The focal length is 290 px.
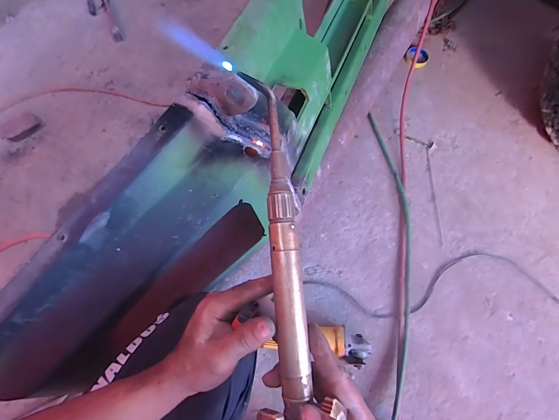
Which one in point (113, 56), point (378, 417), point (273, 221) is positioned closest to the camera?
point (273, 221)

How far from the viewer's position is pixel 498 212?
0.879m

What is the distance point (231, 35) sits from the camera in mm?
416

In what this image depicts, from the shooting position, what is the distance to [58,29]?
1.050 m

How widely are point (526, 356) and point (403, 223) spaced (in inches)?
17.42

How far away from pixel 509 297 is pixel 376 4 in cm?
85.3

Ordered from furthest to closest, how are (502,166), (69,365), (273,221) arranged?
(502,166)
(69,365)
(273,221)

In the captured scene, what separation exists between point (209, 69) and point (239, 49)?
0.054 metres

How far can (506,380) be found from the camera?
74.3cm

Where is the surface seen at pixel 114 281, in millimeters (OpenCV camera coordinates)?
(-232, 101, 412)

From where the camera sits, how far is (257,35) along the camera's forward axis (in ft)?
1.387

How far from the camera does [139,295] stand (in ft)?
1.410

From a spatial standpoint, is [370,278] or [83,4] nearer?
[370,278]

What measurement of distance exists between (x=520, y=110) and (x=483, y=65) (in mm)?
216

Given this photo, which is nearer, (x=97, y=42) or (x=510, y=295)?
(x=510, y=295)

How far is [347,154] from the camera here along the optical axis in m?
0.941

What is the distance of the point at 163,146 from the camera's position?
1.236ft

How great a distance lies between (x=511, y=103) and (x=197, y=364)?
50.22 inches

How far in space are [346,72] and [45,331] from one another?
72.3cm

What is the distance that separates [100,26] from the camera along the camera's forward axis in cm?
104.5

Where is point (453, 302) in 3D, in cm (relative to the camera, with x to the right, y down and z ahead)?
(47.6, 25.4, 80.6)

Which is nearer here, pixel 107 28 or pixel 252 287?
pixel 252 287

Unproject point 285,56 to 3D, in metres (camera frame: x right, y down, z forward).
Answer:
(0.011, -0.252, 0.483)
